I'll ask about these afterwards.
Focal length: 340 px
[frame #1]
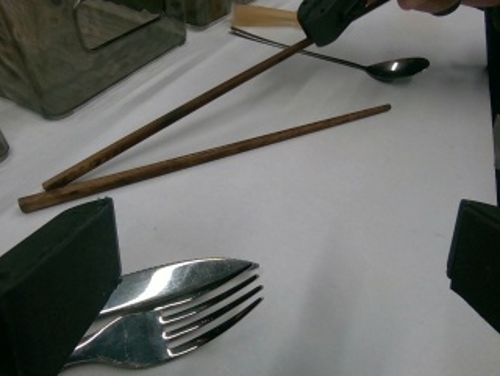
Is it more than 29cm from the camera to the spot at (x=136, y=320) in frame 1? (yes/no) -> No.
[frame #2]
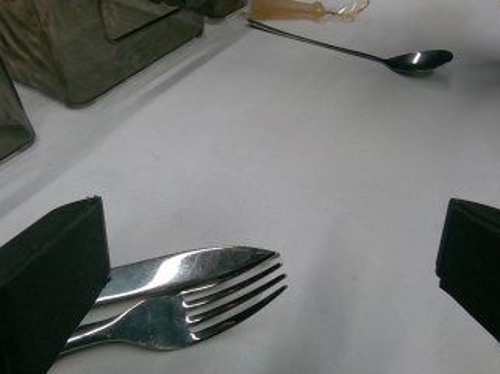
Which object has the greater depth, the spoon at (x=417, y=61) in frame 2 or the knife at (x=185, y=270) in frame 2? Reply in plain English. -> Measured from the camera, the farther of the spoon at (x=417, y=61) in frame 2 and the knife at (x=185, y=270) in frame 2 is the spoon.
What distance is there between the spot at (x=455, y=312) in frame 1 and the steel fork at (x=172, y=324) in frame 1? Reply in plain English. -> The vector from the spot at (x=455, y=312) in frame 1 to the steel fork at (x=172, y=324) in frame 1 has a length of 13cm.
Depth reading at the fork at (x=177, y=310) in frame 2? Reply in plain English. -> In camera coordinates, the fork at (x=177, y=310) in frame 2 has a depth of 14cm.
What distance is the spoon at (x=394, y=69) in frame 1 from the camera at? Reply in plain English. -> By my estimate, the spoon at (x=394, y=69) in frame 1 is 29cm from the camera.
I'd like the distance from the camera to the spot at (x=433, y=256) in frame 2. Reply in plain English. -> The range from the camera to the spot at (x=433, y=256) in frame 2 is 17cm.
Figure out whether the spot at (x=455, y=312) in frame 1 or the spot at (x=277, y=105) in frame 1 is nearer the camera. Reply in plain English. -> Between the spot at (x=277, y=105) in frame 1 and the spot at (x=455, y=312) in frame 1, the lens is nearest to the spot at (x=455, y=312) in frame 1.
